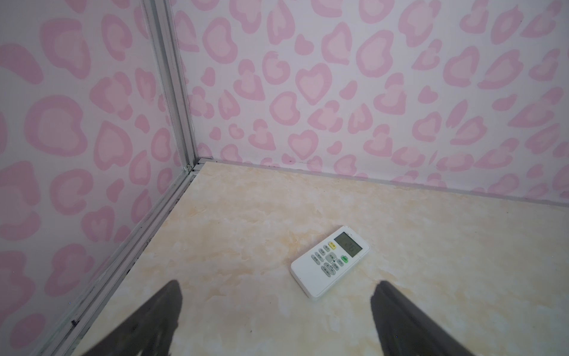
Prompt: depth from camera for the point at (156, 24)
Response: In camera coordinates, the point at (156, 24) has a depth of 14.0 in.

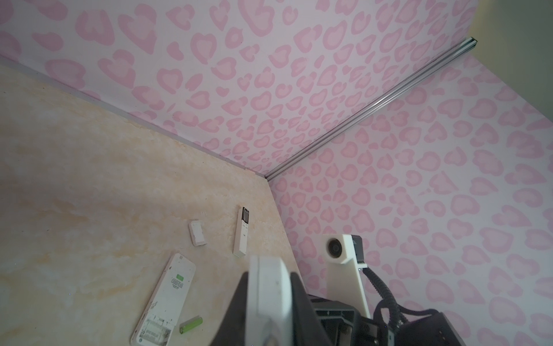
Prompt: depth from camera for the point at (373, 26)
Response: In camera coordinates, the point at (373, 26) has a depth of 22.0 in.

